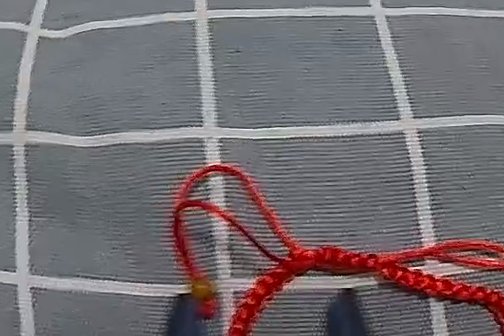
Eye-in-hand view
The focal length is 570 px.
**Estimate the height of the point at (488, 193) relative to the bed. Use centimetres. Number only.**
0

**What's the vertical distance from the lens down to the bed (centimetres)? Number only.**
12

